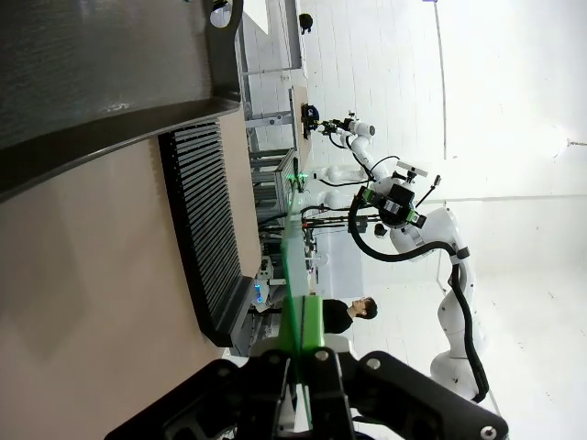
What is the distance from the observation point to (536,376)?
109.16 inches

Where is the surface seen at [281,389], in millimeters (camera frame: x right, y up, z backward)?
(-4, -53, -98)

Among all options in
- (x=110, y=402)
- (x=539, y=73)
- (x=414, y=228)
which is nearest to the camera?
(x=110, y=402)

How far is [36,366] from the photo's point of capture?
0.174 metres

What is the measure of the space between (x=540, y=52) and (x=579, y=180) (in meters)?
2.181

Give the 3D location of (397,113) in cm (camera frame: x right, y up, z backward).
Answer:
(133.9, 143.9, -397.1)

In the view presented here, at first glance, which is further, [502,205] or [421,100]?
[502,205]

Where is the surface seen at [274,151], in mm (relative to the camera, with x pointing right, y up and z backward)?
(-181, 710, -3160)

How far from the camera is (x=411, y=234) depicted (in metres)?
0.789

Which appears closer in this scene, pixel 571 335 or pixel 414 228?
pixel 414 228

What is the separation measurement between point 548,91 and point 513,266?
2.873 m

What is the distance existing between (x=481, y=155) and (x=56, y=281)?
4.868m

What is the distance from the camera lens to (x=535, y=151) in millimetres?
3928

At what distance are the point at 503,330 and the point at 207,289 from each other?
4427mm

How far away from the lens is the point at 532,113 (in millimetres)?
3726

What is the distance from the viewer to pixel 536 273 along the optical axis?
453.9 cm

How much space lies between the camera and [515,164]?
13.273 feet

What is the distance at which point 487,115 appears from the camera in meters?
3.837

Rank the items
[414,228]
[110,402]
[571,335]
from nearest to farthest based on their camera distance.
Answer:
[110,402] < [414,228] < [571,335]

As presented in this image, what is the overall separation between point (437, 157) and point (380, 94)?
1.149m

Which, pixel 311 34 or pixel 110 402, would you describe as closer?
pixel 110 402

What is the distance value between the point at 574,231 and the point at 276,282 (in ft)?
17.481

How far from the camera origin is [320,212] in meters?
2.668
